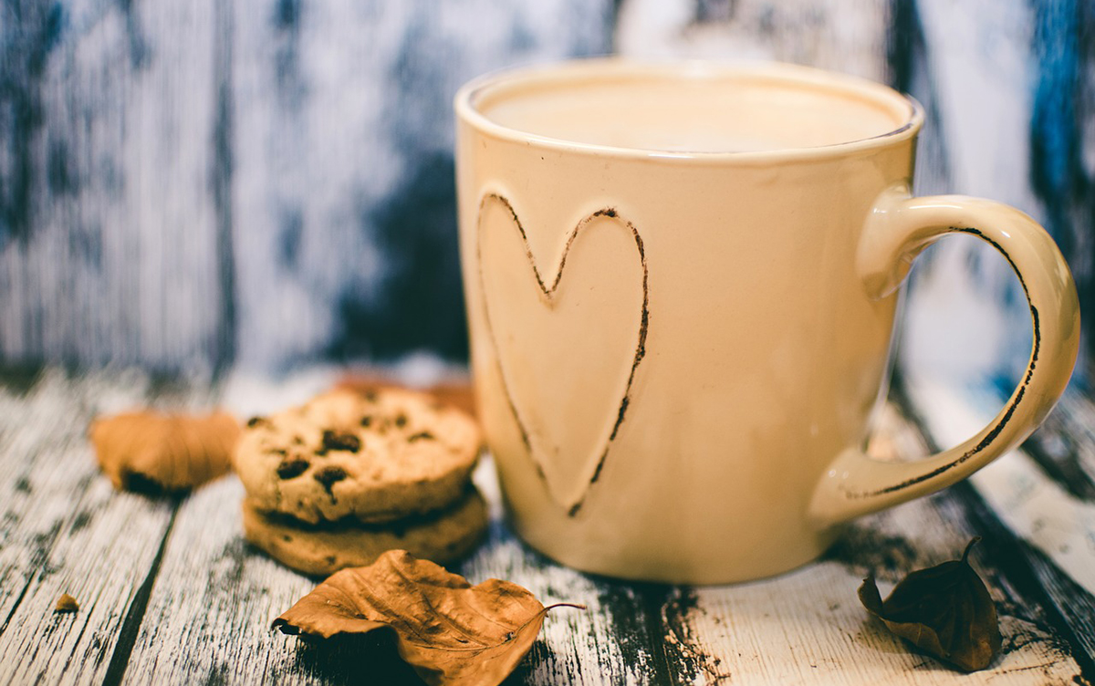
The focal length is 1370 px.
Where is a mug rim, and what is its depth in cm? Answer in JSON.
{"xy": [686, 69], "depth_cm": 32.9}
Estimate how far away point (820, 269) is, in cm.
26.4
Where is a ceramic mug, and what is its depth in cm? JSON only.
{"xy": [710, 308], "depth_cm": 26.3}
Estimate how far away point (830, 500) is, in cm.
28.7
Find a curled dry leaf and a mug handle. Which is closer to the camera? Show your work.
Curled dry leaf: at (163, 449), depth ≈ 32.2 cm
Mug handle: at (1036, 383), depth ≈ 26.1 cm
Compare the depths: 26.1 < 32.2
Closer: mug handle
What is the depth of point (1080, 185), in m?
0.365
